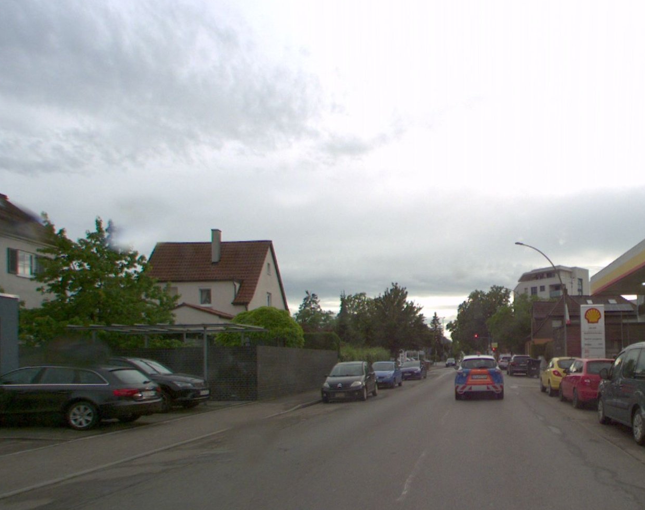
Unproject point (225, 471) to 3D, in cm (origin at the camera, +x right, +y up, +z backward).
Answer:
(-135, -309, -764)

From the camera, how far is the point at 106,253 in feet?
88.6

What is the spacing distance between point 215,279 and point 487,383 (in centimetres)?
2658

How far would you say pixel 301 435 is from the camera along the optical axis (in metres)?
10.8

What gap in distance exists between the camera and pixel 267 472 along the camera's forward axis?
24.1 ft

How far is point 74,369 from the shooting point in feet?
43.0

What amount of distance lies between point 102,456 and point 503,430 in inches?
284

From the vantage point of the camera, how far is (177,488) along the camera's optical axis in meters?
6.84

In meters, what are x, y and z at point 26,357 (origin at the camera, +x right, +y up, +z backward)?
(-8.40, -3.23, -18.08)

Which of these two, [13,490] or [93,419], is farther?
[93,419]

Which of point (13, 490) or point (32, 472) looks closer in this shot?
point (13, 490)

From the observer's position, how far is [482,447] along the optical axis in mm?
7578

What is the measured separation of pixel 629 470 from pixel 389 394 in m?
16.6

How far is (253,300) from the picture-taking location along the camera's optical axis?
3964 cm

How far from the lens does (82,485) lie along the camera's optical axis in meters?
7.80

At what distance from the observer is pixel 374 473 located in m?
6.47

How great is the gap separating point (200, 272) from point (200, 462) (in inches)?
1334

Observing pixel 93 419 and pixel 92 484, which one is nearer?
pixel 92 484

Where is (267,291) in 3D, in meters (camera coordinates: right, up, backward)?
(-3.81, -2.89, -42.18)

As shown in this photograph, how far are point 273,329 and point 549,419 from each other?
16.5 metres

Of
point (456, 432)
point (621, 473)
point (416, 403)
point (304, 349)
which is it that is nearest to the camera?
point (621, 473)

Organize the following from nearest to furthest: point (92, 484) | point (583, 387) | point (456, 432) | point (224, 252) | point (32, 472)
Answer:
point (92, 484)
point (32, 472)
point (456, 432)
point (583, 387)
point (224, 252)

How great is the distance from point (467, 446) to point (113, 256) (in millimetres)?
20858
